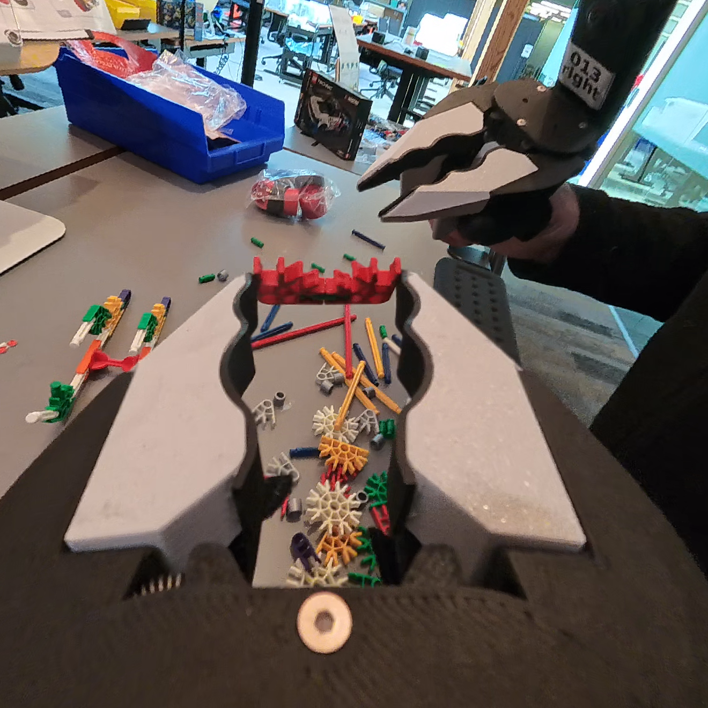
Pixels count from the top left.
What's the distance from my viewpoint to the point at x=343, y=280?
5.7 inches

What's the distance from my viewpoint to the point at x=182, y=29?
99.2 inches

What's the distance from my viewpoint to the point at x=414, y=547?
11.6 inches

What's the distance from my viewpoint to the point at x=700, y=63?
120.6 inches

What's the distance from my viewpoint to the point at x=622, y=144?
149.4 inches

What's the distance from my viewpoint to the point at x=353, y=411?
14.8 inches

